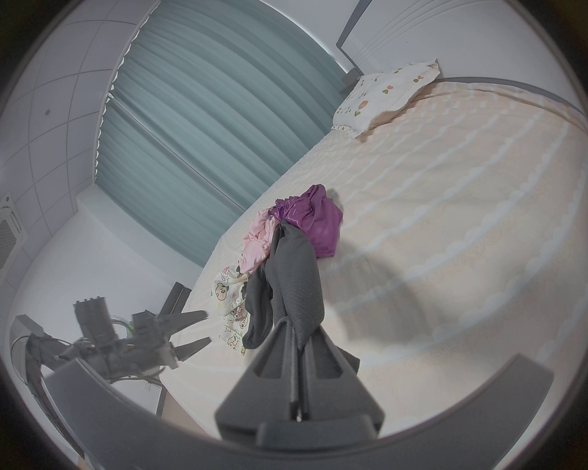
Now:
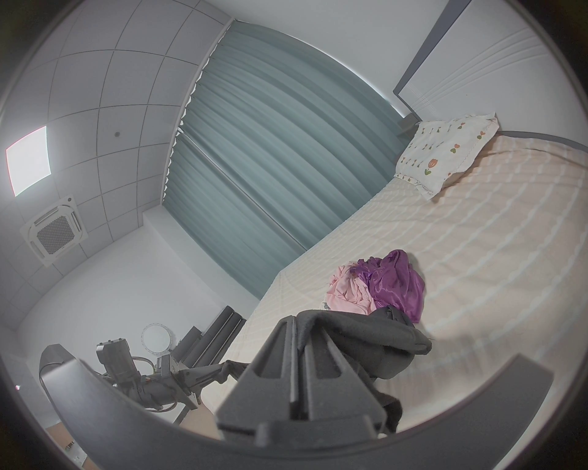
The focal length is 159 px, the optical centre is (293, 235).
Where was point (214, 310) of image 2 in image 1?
[163, 289]
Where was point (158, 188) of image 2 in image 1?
[89, 165]
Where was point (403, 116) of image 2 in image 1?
[346, 71]
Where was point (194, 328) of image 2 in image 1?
[146, 311]
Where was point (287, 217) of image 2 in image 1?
[224, 178]
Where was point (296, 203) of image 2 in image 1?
[232, 162]
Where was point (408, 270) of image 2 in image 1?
[321, 200]
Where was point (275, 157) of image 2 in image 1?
[208, 113]
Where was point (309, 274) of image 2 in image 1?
[243, 231]
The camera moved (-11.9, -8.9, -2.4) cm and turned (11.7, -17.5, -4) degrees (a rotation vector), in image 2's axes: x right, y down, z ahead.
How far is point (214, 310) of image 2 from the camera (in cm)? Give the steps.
Same point in image 1: (163, 289)
Lens distortion: too large to triangulate
Depth ≈ 256.8 cm
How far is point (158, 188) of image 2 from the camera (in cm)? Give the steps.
Same point in image 1: (89, 165)
Lens distortion: too large to triangulate
Depth ≈ 232.8 cm
